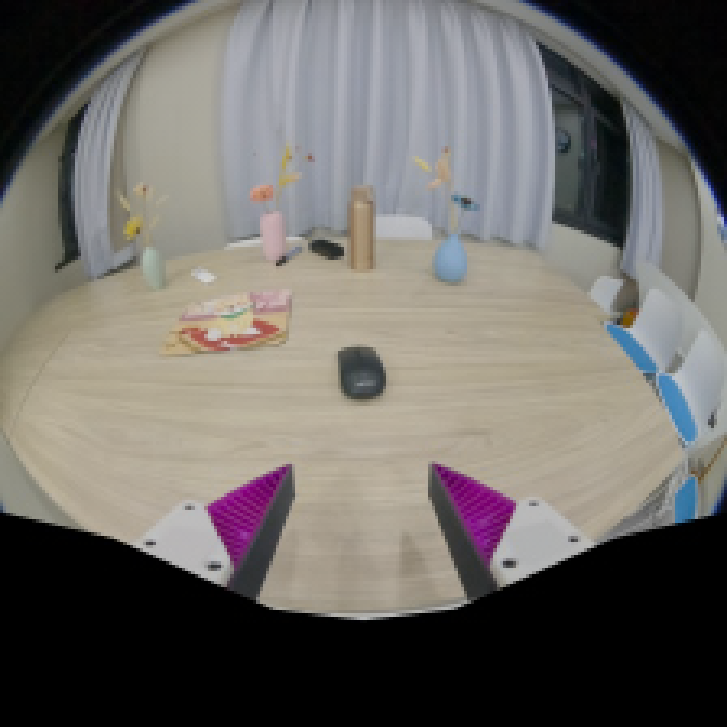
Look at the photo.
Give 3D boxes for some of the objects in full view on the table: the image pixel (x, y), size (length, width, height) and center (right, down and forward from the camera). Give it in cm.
black computer mouse: [361, 371]; [8.6, 5.6, 3.5]; [-0.3, 1.2, 38.0] cm

